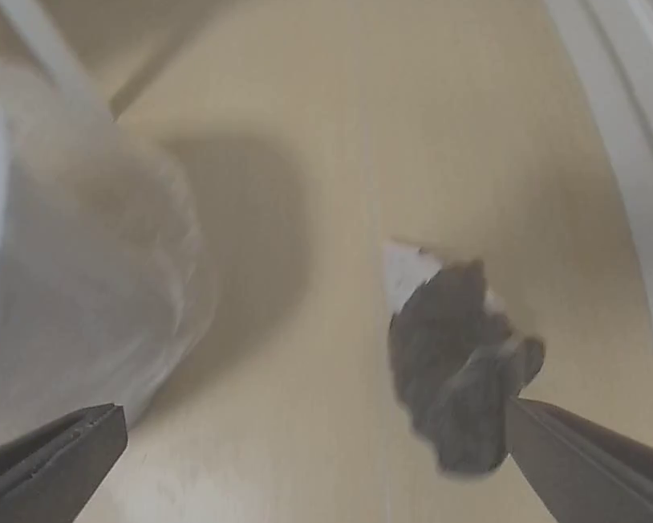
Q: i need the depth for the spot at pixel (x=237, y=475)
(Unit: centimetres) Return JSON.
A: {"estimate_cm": 32.1}
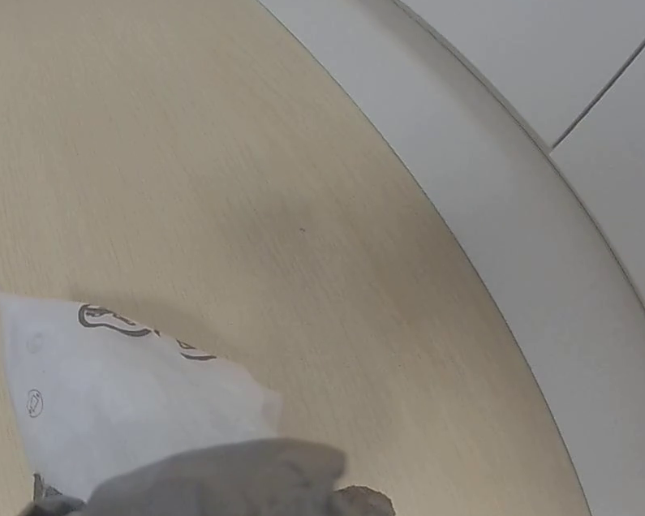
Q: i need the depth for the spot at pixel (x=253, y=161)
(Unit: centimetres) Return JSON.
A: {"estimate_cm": 25.8}
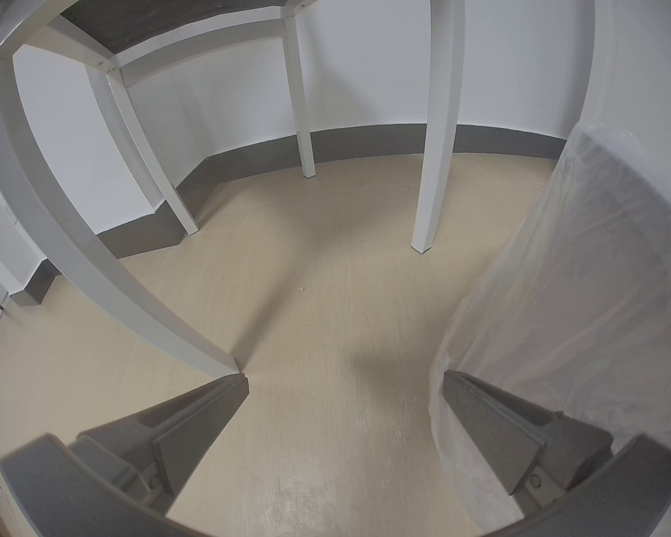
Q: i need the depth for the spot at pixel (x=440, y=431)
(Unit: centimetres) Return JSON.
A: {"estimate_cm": 17.2}
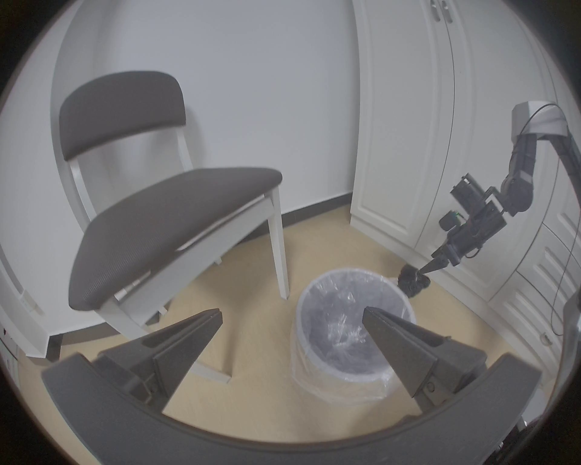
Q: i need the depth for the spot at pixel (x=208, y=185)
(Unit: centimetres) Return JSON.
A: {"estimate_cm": 25.3}
